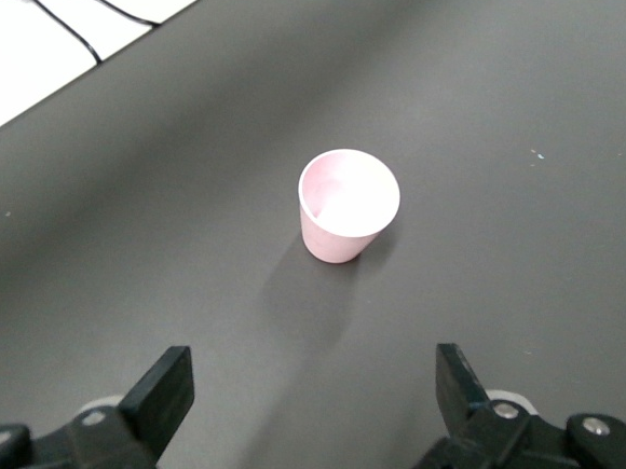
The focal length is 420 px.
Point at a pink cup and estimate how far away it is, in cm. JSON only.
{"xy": [349, 207], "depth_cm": 37.1}
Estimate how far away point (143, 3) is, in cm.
48.7
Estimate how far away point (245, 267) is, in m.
0.355
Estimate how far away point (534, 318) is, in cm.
37.9
